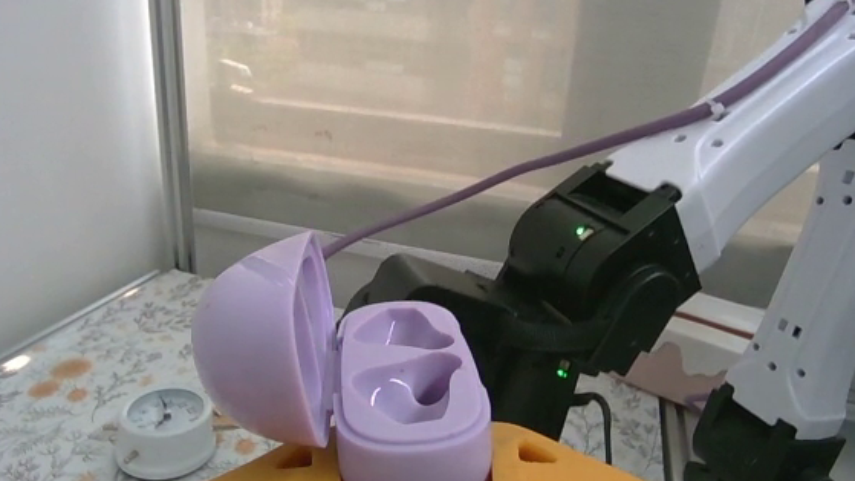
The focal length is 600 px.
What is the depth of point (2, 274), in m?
0.721
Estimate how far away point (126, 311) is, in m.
0.799
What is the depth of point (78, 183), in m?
0.804
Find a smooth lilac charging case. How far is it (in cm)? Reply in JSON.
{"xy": [396, 379], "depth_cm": 8.0}
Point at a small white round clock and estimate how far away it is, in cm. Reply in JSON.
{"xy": [164, 440], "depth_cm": 51.3}
